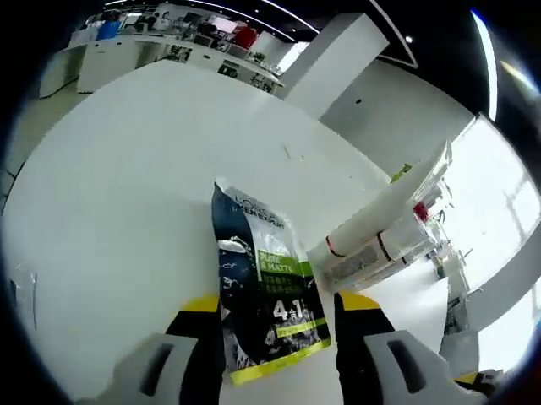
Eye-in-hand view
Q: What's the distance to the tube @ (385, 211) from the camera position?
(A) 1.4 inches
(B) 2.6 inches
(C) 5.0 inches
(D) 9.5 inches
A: (C)
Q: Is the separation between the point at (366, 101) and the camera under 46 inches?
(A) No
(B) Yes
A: (A)
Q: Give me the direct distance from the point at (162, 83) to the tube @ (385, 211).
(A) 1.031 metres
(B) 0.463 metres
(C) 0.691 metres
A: (B)
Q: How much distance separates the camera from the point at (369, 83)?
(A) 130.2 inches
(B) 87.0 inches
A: (B)
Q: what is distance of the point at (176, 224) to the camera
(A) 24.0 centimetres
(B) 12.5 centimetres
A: (B)
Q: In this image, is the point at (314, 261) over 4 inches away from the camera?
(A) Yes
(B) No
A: (A)
